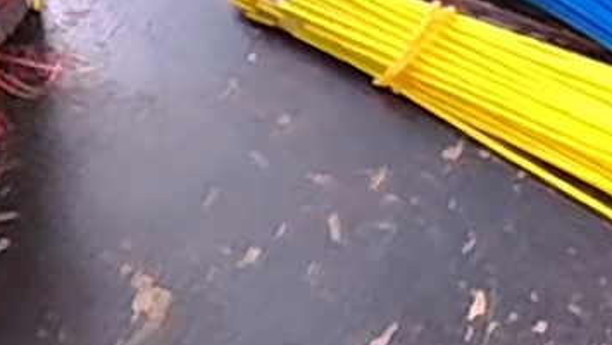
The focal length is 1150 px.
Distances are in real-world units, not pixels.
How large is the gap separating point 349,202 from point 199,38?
0.371 ft

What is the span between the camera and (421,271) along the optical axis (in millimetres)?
423

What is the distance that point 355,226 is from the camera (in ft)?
1.43

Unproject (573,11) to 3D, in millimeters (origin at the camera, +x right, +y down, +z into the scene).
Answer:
(113, -68, 484)

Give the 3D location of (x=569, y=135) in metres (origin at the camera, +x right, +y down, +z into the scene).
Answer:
(0.103, -0.015, 0.448)

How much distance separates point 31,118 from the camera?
1.566 feet

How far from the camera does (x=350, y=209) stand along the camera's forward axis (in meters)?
0.44

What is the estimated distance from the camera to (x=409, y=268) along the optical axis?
42.4 cm

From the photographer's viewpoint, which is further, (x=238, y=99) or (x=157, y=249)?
(x=238, y=99)

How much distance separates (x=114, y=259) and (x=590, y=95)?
0.646 feet

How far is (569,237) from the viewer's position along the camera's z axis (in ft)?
1.41

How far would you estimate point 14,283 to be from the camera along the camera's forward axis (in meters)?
0.43

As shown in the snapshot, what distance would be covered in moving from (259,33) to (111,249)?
0.12 metres

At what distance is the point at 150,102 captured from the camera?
0.48 m

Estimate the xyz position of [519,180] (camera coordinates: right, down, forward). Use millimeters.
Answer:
(83, 3, 447)

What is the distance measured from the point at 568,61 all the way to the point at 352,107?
0.293 feet

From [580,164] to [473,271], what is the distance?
2.49 inches

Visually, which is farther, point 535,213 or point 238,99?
point 238,99

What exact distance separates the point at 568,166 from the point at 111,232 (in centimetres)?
17.8

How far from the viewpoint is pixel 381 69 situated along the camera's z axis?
0.47 meters
